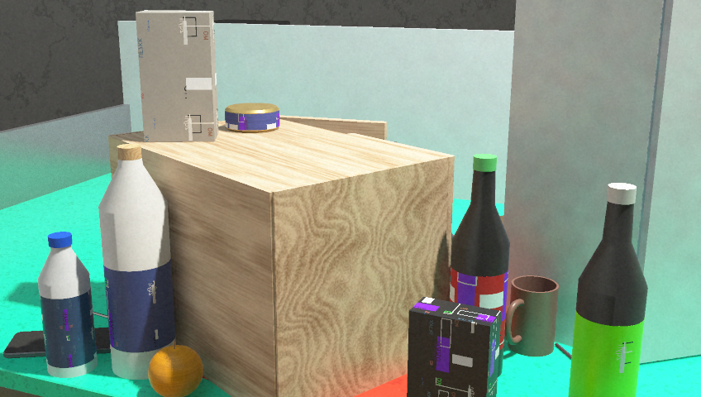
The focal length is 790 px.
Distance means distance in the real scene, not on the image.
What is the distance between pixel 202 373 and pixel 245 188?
0.270m

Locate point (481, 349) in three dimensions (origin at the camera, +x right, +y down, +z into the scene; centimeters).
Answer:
(14.0, 16.1, 83.7)

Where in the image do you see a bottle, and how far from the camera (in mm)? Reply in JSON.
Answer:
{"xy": [610, 308], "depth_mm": 869}

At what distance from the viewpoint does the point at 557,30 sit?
3.524ft

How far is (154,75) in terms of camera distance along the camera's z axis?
1.104m

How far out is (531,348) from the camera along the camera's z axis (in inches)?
44.27

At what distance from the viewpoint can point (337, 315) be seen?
967 millimetres

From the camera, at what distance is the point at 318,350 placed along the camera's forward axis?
95.8 centimetres

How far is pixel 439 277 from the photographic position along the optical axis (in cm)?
107.9

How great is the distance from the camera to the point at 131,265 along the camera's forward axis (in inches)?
39.91

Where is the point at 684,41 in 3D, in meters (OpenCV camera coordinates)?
(0.420, -0.197, 0.987)

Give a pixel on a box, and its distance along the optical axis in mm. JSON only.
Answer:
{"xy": [178, 75], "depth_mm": 1106}

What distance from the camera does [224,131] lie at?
3.968 ft

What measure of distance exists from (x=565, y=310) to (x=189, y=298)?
21.31 inches

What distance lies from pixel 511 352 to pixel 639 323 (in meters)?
0.286

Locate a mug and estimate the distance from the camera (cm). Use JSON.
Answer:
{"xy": [531, 316], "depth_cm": 111.2}

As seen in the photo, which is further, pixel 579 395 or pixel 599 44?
pixel 599 44

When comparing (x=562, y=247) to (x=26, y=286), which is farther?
(x=26, y=286)

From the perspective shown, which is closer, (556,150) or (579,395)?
(579,395)

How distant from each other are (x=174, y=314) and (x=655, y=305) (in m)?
0.668
